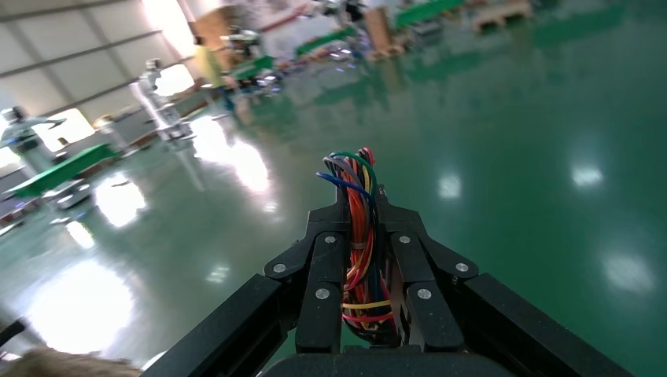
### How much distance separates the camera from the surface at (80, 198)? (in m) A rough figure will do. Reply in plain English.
The depth at the surface at (80, 198) is 5.4 meters.

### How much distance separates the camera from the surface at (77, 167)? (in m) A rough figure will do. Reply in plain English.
The depth at the surface at (77, 167) is 4.9 meters.

